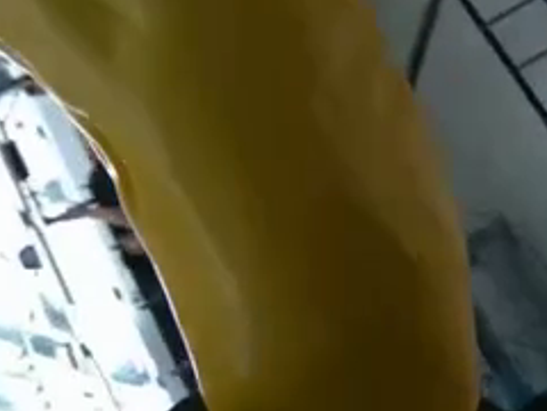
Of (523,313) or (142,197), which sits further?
(523,313)

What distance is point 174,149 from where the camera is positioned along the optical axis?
0.250ft

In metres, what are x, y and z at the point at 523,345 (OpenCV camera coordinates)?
(1.227, 0.691, 3.570)

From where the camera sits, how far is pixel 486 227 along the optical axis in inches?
136.36

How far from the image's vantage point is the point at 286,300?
3.05 inches

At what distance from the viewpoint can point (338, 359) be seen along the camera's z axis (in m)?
0.08

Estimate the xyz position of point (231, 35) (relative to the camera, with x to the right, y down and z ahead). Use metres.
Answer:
(-0.004, -0.016, 0.074)

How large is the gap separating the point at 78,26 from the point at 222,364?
1.52 inches

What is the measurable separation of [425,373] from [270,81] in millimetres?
35

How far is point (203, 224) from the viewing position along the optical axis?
78 millimetres

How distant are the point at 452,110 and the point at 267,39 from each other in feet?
10.65

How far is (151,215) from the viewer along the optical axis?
8.2cm

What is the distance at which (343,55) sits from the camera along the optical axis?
76 millimetres

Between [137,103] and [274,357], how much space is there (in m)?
0.03

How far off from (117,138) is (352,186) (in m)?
0.03

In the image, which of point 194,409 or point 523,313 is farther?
point 523,313

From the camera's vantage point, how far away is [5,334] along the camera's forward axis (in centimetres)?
367.7

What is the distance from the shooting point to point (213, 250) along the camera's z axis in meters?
0.08

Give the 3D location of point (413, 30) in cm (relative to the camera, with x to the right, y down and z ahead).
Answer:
(57.8, -71.0, 313.2)
